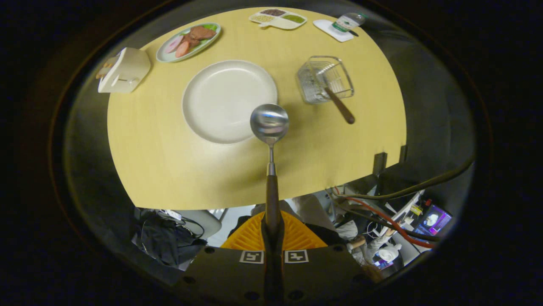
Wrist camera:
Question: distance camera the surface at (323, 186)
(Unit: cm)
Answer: 36.3 centimeters or so.

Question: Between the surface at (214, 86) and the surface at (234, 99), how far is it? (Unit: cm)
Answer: I'd say 6.3 centimeters.

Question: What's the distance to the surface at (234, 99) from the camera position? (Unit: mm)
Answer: Somewhere near 273 millimeters.

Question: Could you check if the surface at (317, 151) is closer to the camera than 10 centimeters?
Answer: nope

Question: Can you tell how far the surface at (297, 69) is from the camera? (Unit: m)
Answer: About 0.271 meters.

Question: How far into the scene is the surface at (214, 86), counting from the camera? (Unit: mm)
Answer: Somewhere near 256 millimeters.

